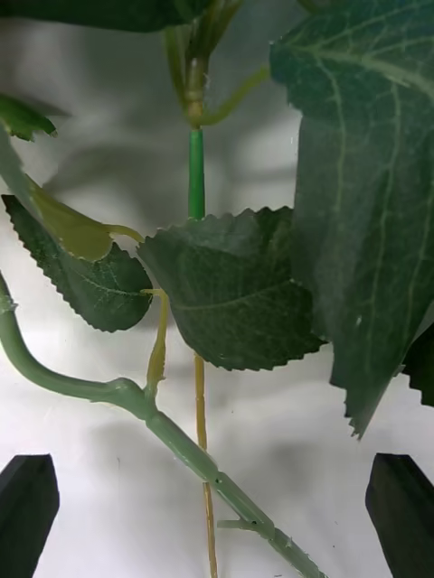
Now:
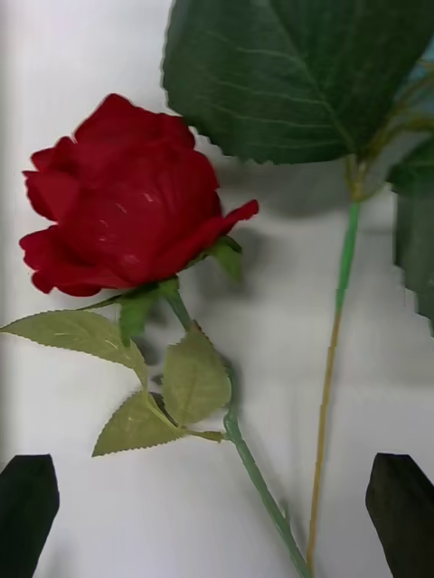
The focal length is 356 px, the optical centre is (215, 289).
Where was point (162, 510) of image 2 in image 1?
out of view
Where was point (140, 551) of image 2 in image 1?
out of view
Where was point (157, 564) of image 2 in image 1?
out of view
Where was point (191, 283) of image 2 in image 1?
out of view
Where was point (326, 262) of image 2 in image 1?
out of view
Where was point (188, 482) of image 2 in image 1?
out of view
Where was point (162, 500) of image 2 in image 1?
out of view
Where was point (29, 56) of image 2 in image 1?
out of view
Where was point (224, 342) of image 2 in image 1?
out of view
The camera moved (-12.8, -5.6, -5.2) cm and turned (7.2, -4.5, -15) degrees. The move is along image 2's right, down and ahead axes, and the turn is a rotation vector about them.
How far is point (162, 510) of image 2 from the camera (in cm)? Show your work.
Same point in image 1: out of view, so can't triangulate
Depth ≈ 19.6 cm
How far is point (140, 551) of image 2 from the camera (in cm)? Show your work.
Same point in image 1: out of view, so can't triangulate
Depth ≈ 20.1 cm
